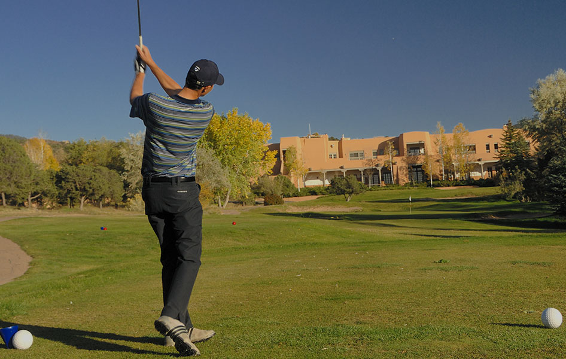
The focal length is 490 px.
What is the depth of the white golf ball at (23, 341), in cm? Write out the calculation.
Opposite edges: (11, 340), (33, 340)
Actual size ≈ 19.1 cm
Size in the image = 33 − 11 = 22 px
Depth = focal length × actual size / size in the image = 490 × 19.1 / 22 = 425.4 cm
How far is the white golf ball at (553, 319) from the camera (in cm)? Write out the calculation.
Opposite edges: (541, 318), (562, 318)
Actual size ≈ 18.8 cm
Size in the image = 562 − 541 = 21 px
Depth = focal length × actual size / size in the image = 490 × 18.8 / 21 = 438.7 cm
